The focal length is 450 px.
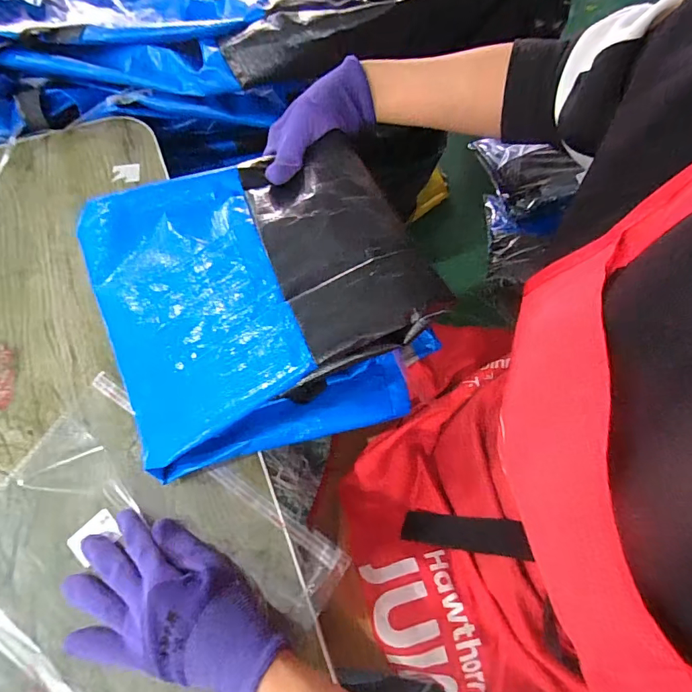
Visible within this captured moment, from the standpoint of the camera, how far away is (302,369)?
0.332m

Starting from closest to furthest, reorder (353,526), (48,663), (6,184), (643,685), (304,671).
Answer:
(643,685) → (304,671) → (48,663) → (353,526) → (6,184)

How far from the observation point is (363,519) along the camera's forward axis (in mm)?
490

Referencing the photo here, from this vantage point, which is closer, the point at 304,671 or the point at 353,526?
the point at 304,671

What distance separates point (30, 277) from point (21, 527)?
267 millimetres

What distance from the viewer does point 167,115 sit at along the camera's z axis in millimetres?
606

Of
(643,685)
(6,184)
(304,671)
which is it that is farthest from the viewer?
(6,184)

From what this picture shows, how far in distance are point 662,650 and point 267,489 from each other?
305 mm

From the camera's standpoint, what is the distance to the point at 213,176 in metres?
0.414

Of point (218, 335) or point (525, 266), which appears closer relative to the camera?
point (218, 335)

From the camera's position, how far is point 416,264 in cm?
34.7

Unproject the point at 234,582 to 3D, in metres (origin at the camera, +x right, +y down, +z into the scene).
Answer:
(-0.087, 0.185, 0.351)

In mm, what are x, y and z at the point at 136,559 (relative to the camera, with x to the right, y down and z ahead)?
(-170, 172, 361)

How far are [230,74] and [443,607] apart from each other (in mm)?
617

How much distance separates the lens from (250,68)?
1.724 ft

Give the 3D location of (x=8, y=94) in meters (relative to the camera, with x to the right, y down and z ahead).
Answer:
(-0.416, -0.310, 0.550)

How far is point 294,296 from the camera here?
1.130 feet

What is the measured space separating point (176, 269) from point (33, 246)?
0.245 m

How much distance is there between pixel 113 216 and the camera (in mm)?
415

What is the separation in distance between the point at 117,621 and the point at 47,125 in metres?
0.586

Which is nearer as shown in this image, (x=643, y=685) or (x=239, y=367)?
(x=643, y=685)

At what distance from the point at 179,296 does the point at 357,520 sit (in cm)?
29.9

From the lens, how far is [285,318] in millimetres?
342
